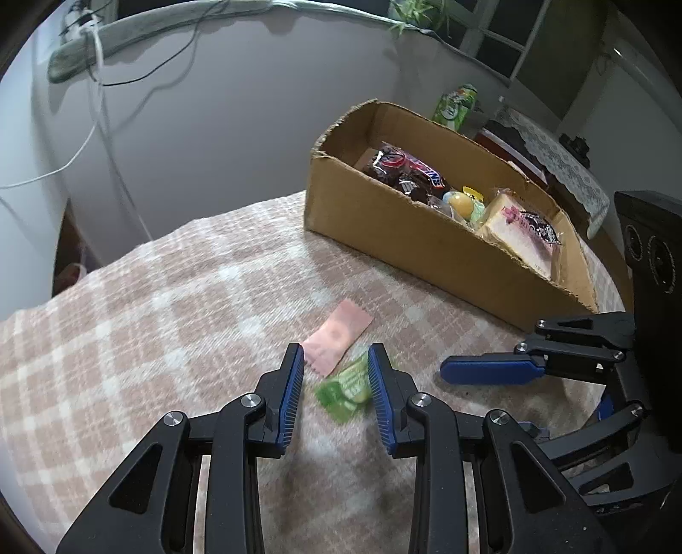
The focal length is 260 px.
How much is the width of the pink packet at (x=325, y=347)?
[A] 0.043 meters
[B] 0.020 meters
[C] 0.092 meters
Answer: [B] 0.020 meters
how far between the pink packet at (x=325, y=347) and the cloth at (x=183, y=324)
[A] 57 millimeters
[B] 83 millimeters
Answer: [B] 83 millimeters
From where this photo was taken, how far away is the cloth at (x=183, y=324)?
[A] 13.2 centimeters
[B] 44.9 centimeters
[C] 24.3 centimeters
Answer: [A] 13.2 centimeters
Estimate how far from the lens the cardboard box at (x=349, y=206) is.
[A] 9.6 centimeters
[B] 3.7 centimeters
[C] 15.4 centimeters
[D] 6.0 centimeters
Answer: [C] 15.4 centimeters
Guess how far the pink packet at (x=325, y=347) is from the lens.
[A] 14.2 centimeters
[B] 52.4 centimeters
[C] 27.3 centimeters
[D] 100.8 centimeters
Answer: [A] 14.2 centimeters
